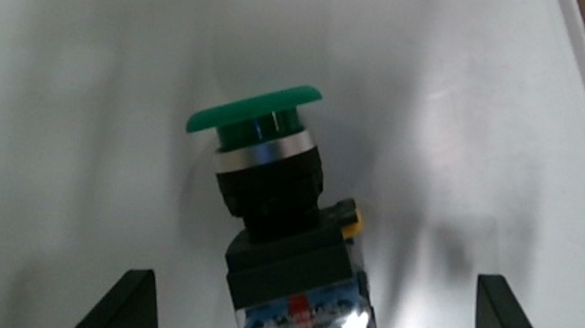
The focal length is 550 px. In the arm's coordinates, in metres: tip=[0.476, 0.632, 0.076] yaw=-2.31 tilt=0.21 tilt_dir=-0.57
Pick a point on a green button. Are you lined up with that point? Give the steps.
Green button: pixel (272, 197)
Spot straight below the gripper: (321, 287)
Gap right in the image ≈ -0.011 m
Gap up in the image ≈ 0.029 m
Image right, in the arm's axes = (cos(yaw), sin(yaw)) = (cos(-2.31), sin(-2.31)) = (-0.674, -0.739)
Image up, in the arm's axes = (-sin(yaw), cos(yaw)) = (0.739, -0.674)
Move = gap right × image right + gap up × image up = -0.011 × (-0.674, -0.739) + 0.029 × (0.739, -0.674) = (0.029, -0.011) m
Target = tip + move = (0.476, 0.632) + (0.029, -0.011) = (0.505, 0.621) m
Length of the move = √(0.029² + (-0.011)²) = 0.031 m
Lined up (within 0.02 m)? 0.031 ≥ 0.02, so no
